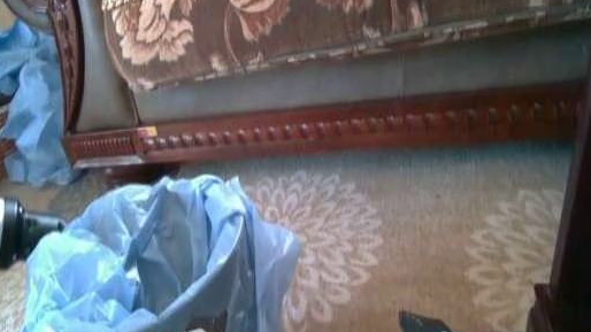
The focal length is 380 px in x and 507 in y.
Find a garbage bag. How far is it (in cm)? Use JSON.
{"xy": [164, 254], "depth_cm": 44.7}
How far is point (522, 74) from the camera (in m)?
0.731
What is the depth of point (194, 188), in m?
0.464
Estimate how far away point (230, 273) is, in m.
0.365
